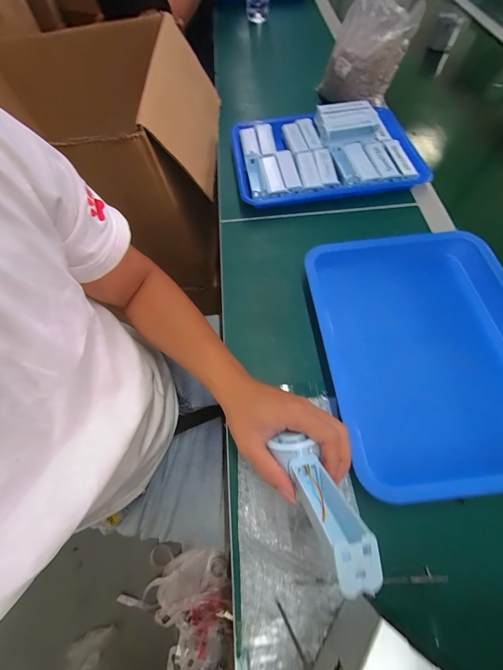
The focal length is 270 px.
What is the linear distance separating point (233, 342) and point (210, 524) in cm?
28.3

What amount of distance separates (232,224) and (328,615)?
0.52 meters

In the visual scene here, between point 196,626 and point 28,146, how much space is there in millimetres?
1120

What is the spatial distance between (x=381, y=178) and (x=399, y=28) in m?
0.31

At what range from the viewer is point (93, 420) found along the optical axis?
0.963ft

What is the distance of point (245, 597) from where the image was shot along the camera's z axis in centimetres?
25.6

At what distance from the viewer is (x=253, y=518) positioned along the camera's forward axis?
28.0 cm

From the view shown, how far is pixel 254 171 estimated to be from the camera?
1.732 feet

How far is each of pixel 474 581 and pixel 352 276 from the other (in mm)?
368

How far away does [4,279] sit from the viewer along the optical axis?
0.638 ft

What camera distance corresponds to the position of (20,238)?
204 millimetres

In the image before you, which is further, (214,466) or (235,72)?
(235,72)

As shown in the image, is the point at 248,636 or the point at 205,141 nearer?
the point at 248,636

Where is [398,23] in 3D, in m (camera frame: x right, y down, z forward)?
(0.271, -0.575, 0.507)

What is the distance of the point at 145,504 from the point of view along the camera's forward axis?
0.44m

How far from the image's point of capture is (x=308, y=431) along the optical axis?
0.828ft

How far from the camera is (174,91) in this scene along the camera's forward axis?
0.54m

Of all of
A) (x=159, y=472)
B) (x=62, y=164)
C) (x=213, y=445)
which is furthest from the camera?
(x=213, y=445)

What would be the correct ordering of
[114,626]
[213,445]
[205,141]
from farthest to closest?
[114,626] > [205,141] > [213,445]

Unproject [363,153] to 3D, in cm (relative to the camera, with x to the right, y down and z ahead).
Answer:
(20.7, -33.6, 51.0)

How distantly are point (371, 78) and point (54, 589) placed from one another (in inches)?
59.32

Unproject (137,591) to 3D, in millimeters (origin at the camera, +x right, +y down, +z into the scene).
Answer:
(-343, 771, 825)

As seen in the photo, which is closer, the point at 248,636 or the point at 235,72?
the point at 248,636
